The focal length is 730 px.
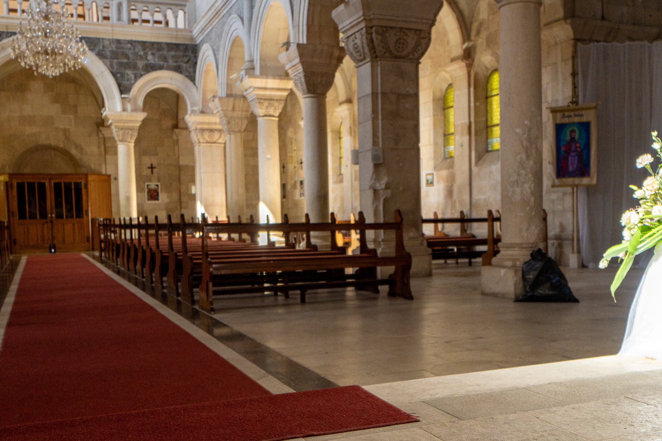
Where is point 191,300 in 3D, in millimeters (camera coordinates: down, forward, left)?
(798, 7371, 1367)

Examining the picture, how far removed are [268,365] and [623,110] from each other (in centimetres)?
835

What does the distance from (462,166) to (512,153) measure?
7101 mm

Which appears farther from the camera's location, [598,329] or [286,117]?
[286,117]

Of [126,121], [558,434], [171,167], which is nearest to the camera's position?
[558,434]

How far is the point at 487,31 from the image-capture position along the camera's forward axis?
13.6 m

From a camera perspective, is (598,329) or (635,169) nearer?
(598,329)

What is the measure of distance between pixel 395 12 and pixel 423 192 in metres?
7.20

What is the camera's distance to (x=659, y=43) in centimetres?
1076

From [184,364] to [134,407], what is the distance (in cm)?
97

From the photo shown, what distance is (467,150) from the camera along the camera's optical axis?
1395 centimetres

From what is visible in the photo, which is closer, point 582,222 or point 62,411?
point 62,411

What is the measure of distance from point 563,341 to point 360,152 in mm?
5419

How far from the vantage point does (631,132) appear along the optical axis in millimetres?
10676

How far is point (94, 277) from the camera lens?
37.7 ft

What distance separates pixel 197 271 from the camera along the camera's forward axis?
7.77 metres

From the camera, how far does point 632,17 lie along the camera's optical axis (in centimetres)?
1103

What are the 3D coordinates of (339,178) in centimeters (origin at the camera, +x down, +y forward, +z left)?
(-107, 1929, -25)

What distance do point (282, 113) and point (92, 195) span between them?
5922 mm

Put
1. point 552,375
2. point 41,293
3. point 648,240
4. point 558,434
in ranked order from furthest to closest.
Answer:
point 41,293 > point 648,240 > point 552,375 > point 558,434

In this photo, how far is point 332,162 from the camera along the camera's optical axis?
19517 millimetres

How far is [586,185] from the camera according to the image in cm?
1044

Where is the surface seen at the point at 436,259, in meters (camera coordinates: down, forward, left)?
(0.60, 11.35, -1.64)
